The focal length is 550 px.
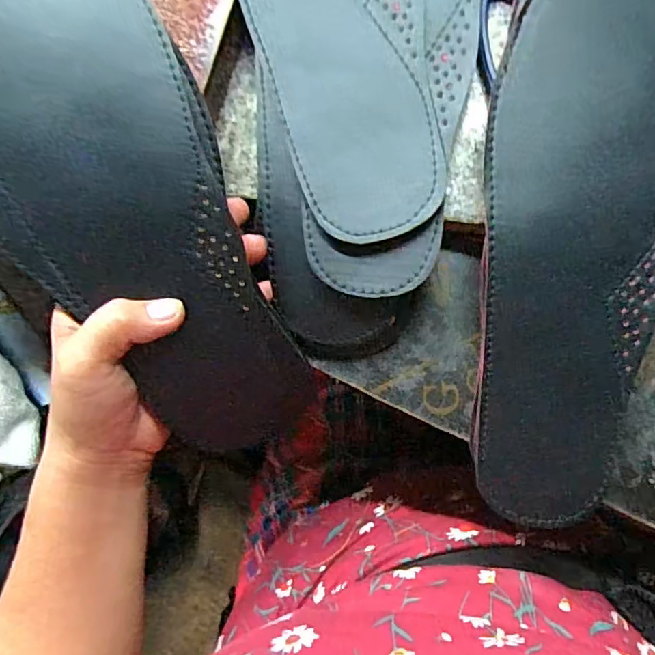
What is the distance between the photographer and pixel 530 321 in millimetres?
260

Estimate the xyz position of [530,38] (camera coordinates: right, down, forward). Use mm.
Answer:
(93, -130, 253)

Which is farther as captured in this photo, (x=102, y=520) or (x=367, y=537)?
(x=367, y=537)

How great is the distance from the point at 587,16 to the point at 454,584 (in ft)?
0.948

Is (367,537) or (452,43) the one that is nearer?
(452,43)

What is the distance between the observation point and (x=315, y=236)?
0.274 metres

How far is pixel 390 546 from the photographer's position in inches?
13.65

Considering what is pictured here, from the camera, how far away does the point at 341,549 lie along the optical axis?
1.180ft

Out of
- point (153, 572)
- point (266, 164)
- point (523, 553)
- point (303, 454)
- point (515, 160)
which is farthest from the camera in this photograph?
point (153, 572)

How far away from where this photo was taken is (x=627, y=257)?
0.819 feet

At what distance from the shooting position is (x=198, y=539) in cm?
56.8

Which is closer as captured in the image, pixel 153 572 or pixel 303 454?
pixel 303 454

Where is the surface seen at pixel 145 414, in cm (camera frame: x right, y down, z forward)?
(-9.3, 4.7, 29.3)

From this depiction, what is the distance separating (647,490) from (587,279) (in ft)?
0.379

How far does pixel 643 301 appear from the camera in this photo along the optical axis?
249mm

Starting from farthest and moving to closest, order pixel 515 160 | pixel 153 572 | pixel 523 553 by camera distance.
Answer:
pixel 153 572
pixel 523 553
pixel 515 160

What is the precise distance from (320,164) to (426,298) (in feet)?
0.286

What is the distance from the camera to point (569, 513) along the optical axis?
257mm

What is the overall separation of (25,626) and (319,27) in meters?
0.336

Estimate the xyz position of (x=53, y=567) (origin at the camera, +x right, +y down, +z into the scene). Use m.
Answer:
(-0.141, 0.127, 0.292)

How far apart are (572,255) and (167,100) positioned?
0.647ft

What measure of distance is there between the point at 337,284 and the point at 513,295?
8.6 centimetres

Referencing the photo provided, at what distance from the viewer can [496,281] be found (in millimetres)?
259
